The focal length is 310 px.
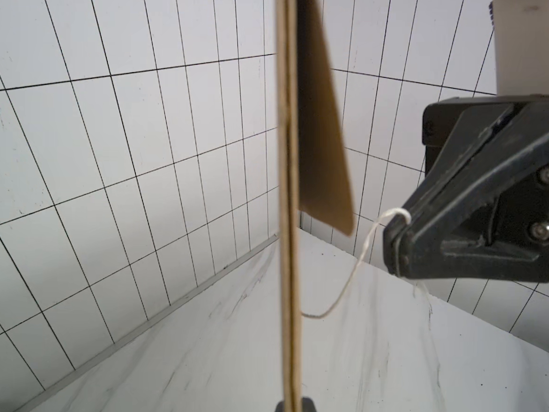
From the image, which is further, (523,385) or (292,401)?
(523,385)

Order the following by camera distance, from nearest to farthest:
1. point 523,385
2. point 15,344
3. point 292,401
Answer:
point 292,401
point 15,344
point 523,385

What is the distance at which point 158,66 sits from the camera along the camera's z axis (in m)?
0.557

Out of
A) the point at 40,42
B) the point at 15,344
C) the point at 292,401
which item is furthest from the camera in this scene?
the point at 15,344

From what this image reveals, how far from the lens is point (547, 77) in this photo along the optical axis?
0.132 metres

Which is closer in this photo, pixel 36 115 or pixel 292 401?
pixel 292 401

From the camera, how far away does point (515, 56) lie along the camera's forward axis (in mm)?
139

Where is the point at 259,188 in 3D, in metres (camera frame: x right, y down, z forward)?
(-0.036, -0.041, 0.852)

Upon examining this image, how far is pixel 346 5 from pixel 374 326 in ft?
2.103

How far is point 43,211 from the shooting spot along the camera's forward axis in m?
0.490

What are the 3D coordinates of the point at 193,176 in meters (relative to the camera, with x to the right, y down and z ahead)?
(-0.168, -0.054, 0.679)

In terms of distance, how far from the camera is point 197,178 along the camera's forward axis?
68.8 cm

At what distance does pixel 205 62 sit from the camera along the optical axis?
0.622 metres

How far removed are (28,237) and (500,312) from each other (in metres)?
0.930

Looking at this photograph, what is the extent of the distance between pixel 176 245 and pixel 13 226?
0.289m

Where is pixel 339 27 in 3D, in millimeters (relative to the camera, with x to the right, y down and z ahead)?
(146, -363, 722)

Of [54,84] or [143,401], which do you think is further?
[143,401]

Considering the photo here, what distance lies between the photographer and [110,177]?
0.552 m

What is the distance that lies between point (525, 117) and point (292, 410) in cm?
12.6

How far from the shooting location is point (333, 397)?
52.6 centimetres

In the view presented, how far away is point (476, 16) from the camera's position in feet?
1.814

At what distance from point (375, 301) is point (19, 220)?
2.246 ft

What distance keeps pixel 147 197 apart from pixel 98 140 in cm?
12.9
